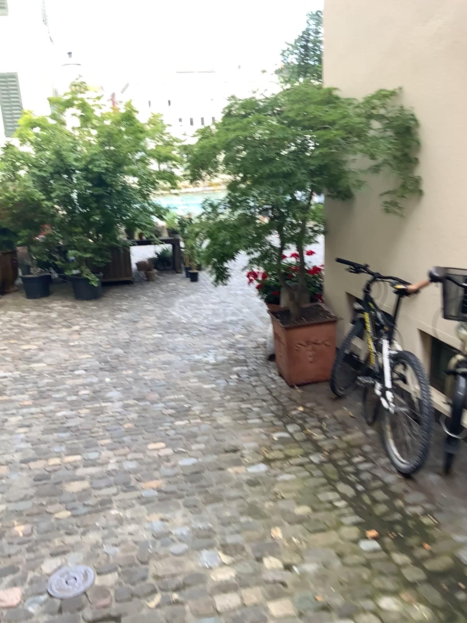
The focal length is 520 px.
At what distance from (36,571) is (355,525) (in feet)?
4.68

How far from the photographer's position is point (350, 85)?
4.00 m

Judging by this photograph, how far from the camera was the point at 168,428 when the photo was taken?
11.6 feet

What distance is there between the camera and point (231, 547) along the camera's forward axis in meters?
2.30

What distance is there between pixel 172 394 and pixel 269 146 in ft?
6.79

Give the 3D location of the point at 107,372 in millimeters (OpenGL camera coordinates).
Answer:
(-1158, -625, -4777)

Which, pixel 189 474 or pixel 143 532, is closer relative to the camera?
pixel 143 532

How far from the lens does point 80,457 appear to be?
318 centimetres

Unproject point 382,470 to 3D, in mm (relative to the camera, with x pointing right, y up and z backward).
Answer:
(832, -919, -2881)

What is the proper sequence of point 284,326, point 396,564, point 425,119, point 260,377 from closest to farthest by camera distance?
point 396,564 → point 425,119 → point 284,326 → point 260,377

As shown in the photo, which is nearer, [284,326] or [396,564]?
[396,564]

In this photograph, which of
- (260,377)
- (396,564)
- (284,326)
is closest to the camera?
(396,564)

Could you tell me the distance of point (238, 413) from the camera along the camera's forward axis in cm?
376

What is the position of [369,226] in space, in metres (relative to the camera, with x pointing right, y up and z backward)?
(1.05, 0.60, -3.96)

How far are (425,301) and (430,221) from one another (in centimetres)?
52

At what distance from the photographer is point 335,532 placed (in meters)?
2.38

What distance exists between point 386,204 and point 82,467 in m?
2.58

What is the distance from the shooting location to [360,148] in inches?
127

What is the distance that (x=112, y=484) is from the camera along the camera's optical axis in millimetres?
2871

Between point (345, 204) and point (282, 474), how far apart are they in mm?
2439

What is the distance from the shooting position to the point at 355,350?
3.94 meters

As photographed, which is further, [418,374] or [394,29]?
[394,29]

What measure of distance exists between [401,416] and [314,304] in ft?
5.98
